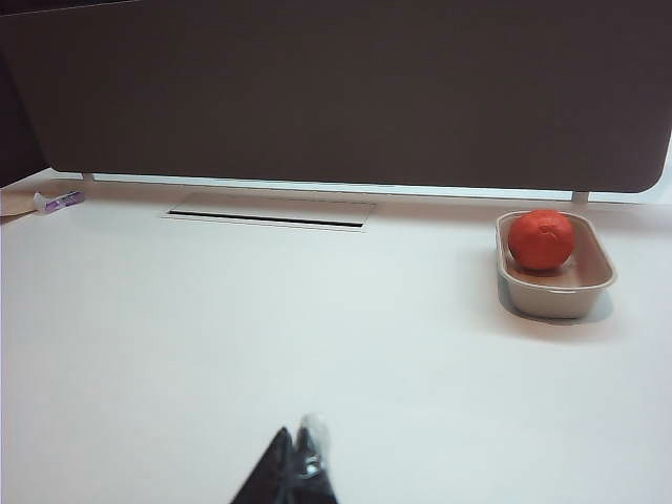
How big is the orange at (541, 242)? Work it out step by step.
Physical span ≈ 7.1 cm
Opposite edges: (541, 209), (541, 269)
Span in the image = 269 − 209 = 60 px
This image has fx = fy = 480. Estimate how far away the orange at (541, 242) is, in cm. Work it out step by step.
Depth = focal length × physical span / span in the image = 480 × 7.1 / 60 = 56.8 cm
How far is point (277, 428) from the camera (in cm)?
41.1
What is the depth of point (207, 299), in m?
0.602
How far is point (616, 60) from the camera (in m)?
0.626
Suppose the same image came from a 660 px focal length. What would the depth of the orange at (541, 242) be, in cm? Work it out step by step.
Depth = focal length × physical span / span in the image = 660 × 7.1 / 60 = 78.1 cm
